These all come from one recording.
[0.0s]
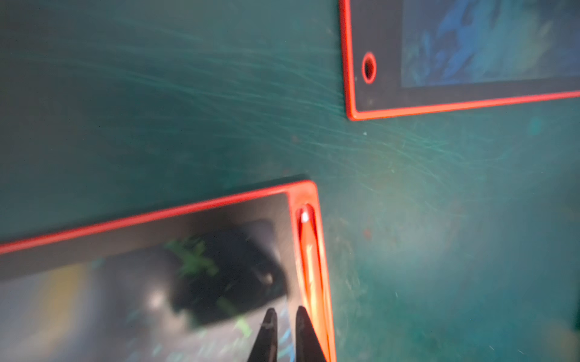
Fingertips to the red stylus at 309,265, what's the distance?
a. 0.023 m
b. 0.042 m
a
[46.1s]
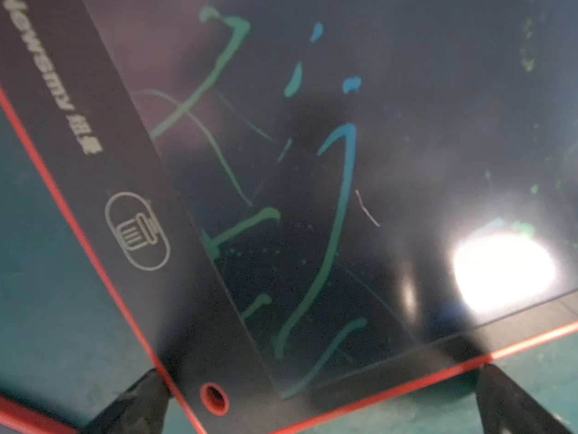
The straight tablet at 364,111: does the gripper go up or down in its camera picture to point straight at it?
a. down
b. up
b
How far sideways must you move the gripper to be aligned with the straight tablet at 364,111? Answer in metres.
right by 0.010 m
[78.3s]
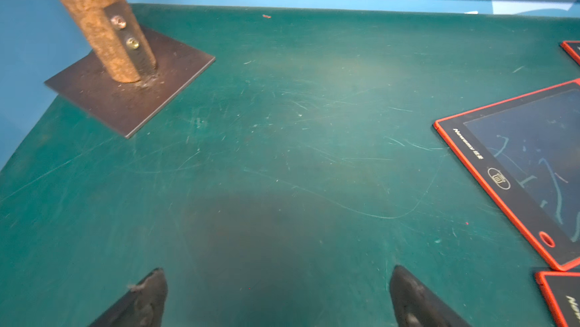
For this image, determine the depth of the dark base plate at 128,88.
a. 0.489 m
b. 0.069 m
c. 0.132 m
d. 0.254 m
d
